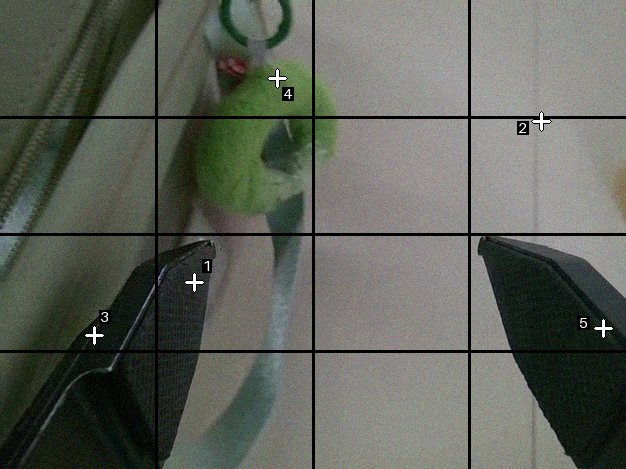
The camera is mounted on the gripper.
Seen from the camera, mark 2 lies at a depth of 35.8 centimeters.
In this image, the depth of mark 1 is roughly 8.4 centimeters.
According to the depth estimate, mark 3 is 6.1 centimeters from the camera.
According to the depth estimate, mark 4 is 12.8 centimeters from the camera.
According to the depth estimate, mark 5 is 6.1 centimeters from the camera.
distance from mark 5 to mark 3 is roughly 8.1 centimeters
